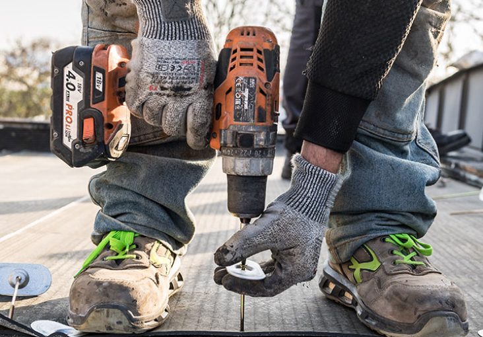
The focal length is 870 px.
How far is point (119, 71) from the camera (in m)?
0.926
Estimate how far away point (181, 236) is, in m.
1.006
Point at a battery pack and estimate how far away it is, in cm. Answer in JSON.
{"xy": [88, 105], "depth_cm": 92.7}
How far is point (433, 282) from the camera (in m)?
0.883
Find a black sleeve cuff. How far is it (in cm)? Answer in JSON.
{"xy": [330, 117], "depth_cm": 84.8}
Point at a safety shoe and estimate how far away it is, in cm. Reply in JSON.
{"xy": [124, 286], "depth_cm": 87.0}
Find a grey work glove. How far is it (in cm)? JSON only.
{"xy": [284, 234], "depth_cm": 84.1}
